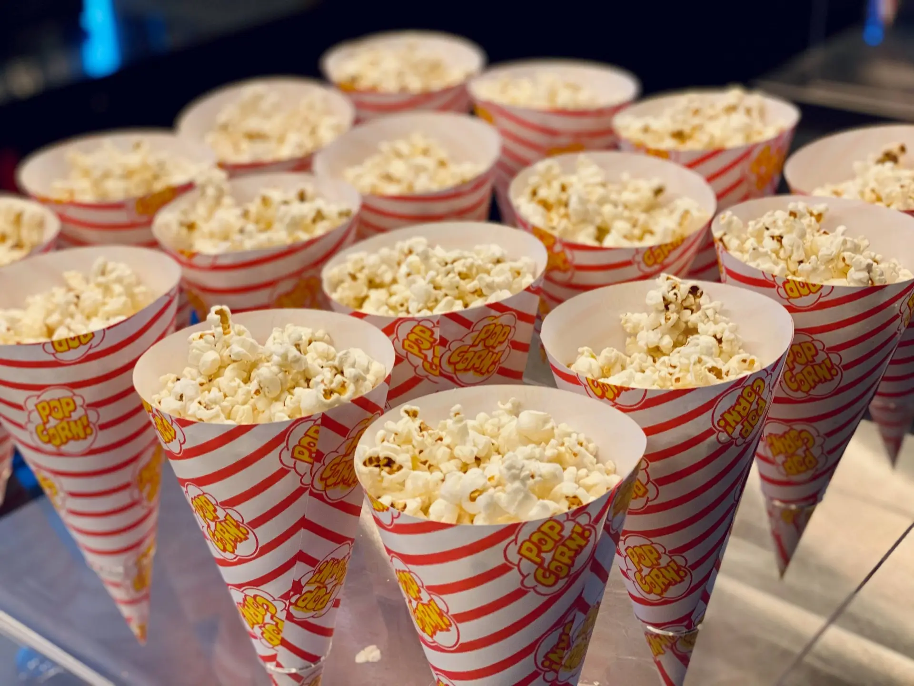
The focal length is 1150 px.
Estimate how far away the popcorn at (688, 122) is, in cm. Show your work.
Opposite edges: (614, 131), (772, 114)
True size ≈ 9.4 cm
Apparent size = √((772 - 614)² + (131 - 114)²) = 159 px
Depth = focal length · true size / apparent size = 1150 · 9.4 / 159 = 68.0 cm
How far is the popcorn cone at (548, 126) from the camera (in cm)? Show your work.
Opposite edges: (468, 87), (640, 87)
True size ≈ 11.2 cm
Apparent size = 640 - 468 = 172 px
Depth = focal length · true size / apparent size = 1150 · 11.2 / 172 = 74.9 cm
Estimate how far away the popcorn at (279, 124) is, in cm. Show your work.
Opposite edges: (213, 124), (352, 117)
True size ≈ 9.8 cm
Apparent size = √((352 - 213)² + (124 - 117)²) = 139 px
Depth = focal length · true size / apparent size = 1150 · 9.8 / 139 = 81.1 cm
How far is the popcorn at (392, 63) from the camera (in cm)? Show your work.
Opposite edges: (328, 71), (473, 71)
True size ≈ 11.0 cm
Apparent size = 473 - 328 = 145 px
Depth = focal length · true size / apparent size = 1150 · 11.0 / 145 = 87.2 cm
